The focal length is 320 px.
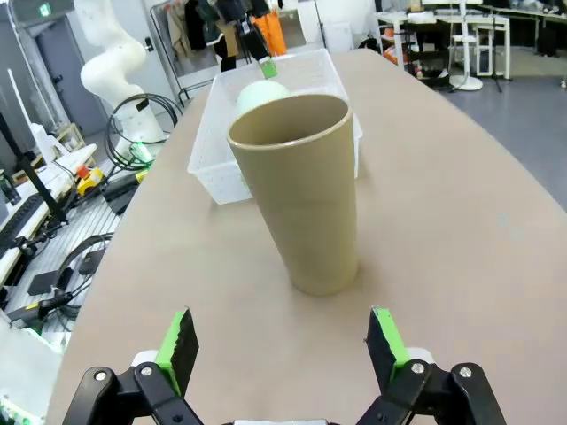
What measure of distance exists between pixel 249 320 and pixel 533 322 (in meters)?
0.254

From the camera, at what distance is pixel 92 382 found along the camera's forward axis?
0.087 meters

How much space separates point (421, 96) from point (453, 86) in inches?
102.20

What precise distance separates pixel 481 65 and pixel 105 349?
3.771m

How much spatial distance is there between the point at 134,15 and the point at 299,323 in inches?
172.60

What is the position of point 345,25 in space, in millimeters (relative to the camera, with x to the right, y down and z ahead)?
(732, -2433, 3384)

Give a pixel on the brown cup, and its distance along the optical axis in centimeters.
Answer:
(301, 196), 19.9 centimeters

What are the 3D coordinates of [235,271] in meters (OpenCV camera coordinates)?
(-0.053, 0.050, 0.335)

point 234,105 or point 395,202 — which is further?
point 234,105

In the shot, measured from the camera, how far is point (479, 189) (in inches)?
13.26

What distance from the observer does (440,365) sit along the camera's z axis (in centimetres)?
20.7

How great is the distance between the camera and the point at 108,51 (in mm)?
762

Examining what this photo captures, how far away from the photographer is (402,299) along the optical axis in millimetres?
261

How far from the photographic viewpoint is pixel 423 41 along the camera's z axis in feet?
7.867

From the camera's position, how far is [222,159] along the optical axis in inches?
18.67

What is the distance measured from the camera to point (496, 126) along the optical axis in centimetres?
200.8

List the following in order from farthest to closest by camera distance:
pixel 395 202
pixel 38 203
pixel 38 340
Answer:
1. pixel 38 203
2. pixel 38 340
3. pixel 395 202

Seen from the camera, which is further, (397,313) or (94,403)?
(397,313)
